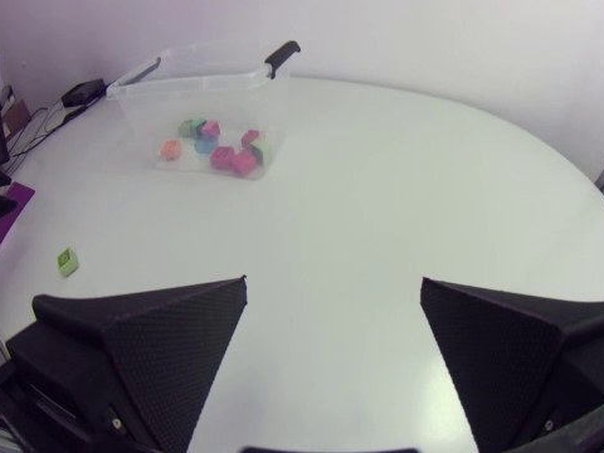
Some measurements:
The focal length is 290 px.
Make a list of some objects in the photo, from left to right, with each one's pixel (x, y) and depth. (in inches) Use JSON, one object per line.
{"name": "green cube", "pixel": [185, 130], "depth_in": 14.4}
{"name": "blue cube", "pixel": [204, 146], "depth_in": 15.3}
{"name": "clear plastic bin", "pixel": [210, 107], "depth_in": 12.9}
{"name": "red cube", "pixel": [210, 128], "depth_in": 14.2}
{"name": "red cube", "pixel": [222, 157], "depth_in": 16.0}
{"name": "red cube", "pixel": [244, 162], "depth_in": 16.0}
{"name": "green cube", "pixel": [259, 149], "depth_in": 15.4}

